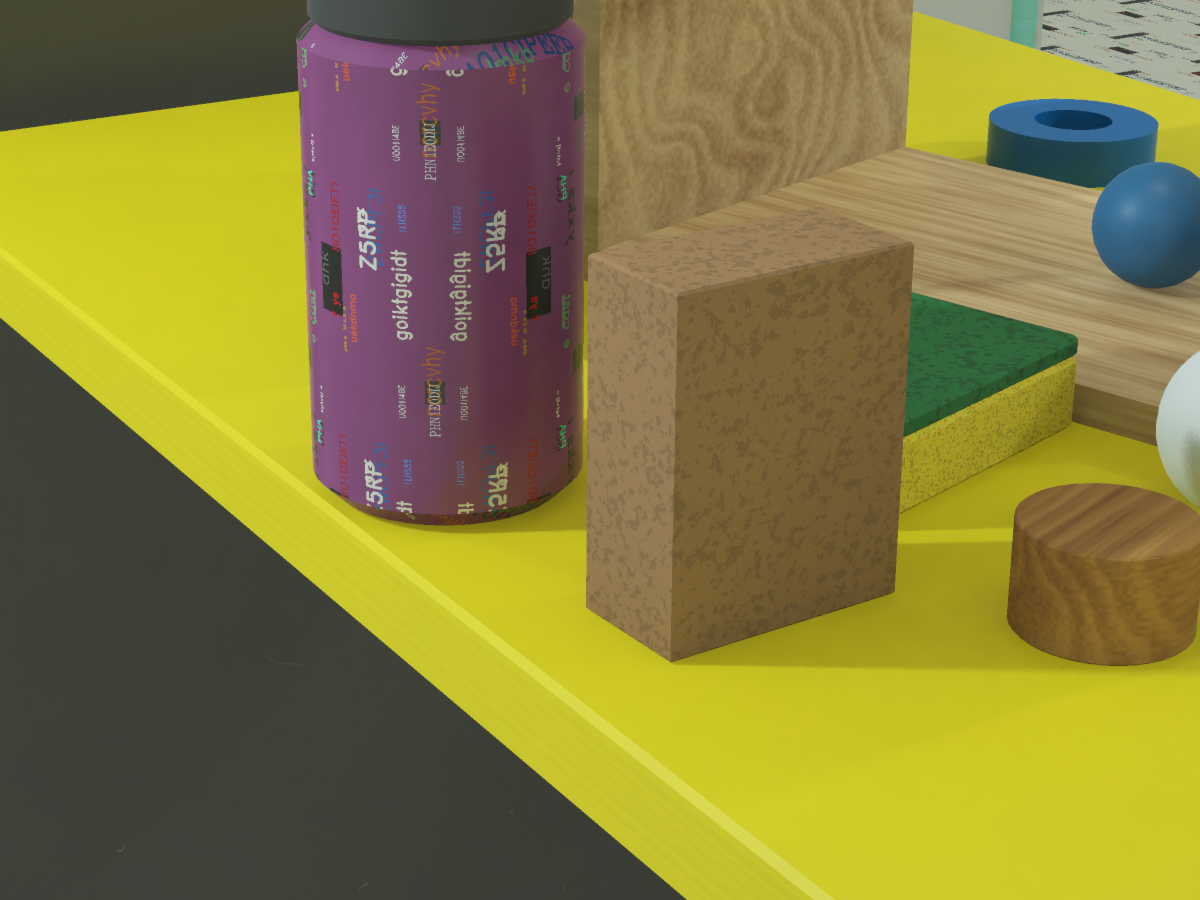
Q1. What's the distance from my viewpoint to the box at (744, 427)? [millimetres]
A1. 631 mm

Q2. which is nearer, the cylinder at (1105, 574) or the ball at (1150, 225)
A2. the cylinder

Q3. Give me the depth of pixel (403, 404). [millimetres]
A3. 702 mm

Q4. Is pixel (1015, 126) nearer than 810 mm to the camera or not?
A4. no

